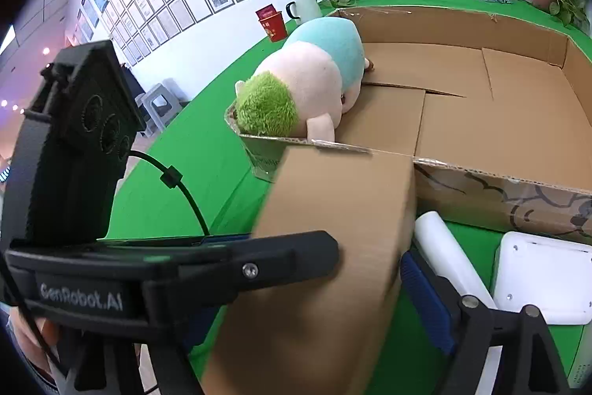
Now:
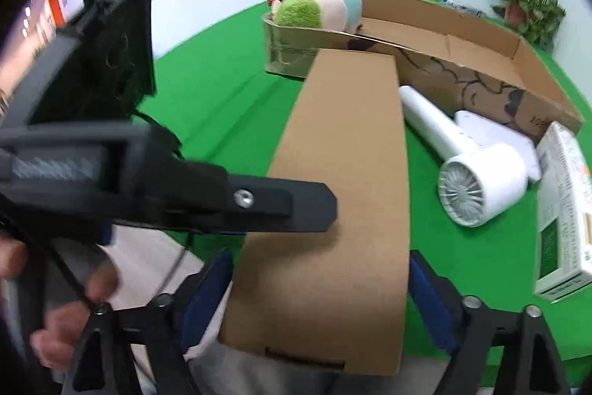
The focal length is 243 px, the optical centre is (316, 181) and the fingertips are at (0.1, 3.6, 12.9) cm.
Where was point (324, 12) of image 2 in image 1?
[299, 93]
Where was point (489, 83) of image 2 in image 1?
[555, 197]
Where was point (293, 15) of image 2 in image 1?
[252, 116]
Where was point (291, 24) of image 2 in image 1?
[254, 130]
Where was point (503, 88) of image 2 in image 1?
[573, 201]
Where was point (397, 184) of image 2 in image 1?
out of view
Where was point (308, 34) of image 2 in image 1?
[275, 144]
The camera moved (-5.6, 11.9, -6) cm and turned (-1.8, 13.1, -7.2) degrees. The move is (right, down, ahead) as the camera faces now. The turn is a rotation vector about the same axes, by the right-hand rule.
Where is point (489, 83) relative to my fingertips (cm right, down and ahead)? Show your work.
Match in image 1: (555, 197)
Lens distortion: too large to triangulate
Depth by eye ≈ 18.0 cm
Right of the camera ≈ 17.1 cm
Down from the camera ≈ -9.6 cm
Offset = (right, down, depth) − fingertips = (17.1, -9.6, 18.0) − (0.1, 3.6, 12.9) = (17.0, -13.2, 5.1) cm
Between the fingers? no
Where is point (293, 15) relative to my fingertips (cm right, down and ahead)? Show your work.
Match in image 1: (252, 116)
Lens distortion: noticeable, but triangulation still works here
Without the rotation = (252, 116) rotated by (1.8, -13.1, 7.2) degrees = (197, 89)
Shift in x = 197 − 293 = -96 px
Pixels from centre = 197 − 316 = -119 px
Depth = (focal length × move right − pixels from centre × move ahead) / shift = (243 × (-5.6) − (-119) × (-6)) / (-96) = (-1360.8 − 714) / (-96) = -2074.8 / (-96) = 21.6 cm
Right of the camera ≈ -2.5 cm
Down from the camera ≈ -17.8 cm
Offset = (right, down, depth) − fingertips = (-2.5, -17.8, 21.6) − (0.1, 3.6, 12.9) = (-2.6, -21.4, 8.7) cm
Between the fingers? no
